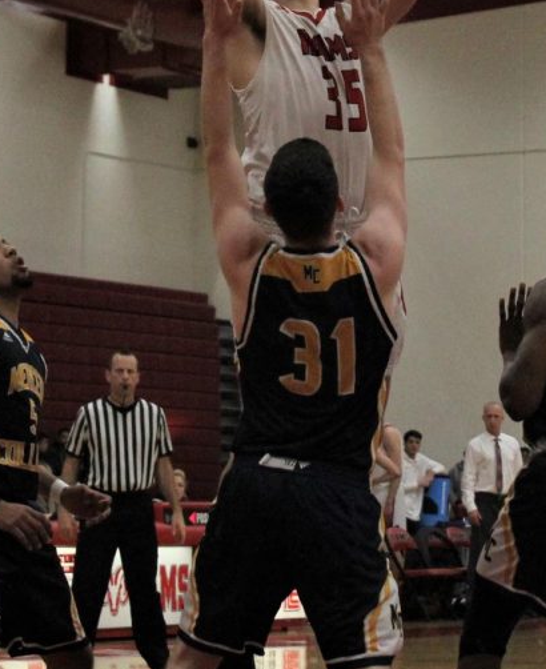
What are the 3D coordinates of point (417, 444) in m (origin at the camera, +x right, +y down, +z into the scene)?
(1.59, 1.21, 20.82)

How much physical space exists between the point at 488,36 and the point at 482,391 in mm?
4640

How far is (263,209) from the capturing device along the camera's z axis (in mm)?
5221

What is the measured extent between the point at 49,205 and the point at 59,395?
2.62 m

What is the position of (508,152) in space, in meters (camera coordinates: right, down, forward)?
(3.07, -2.38, 24.56)

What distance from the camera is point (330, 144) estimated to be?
17.2 feet

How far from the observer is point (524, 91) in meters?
24.4

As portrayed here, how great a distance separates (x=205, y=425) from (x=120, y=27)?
5.41 m

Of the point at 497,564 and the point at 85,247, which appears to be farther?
the point at 85,247

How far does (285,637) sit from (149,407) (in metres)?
5.42

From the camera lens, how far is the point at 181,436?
24623 mm

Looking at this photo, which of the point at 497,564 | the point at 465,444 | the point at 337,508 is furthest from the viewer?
the point at 465,444

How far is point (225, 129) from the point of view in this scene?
4743mm

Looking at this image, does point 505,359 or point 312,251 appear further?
point 505,359

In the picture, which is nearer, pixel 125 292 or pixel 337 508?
pixel 337 508

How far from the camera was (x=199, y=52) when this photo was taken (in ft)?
80.9

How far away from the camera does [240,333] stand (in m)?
4.52

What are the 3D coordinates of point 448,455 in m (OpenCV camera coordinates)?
(2.28, 1.56, 24.59)

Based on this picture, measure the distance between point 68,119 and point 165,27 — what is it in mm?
1997

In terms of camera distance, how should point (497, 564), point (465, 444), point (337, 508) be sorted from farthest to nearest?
1. point (465, 444)
2. point (497, 564)
3. point (337, 508)

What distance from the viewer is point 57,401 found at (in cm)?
2317

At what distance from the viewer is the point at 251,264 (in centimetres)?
455

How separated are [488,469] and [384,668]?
43.1ft
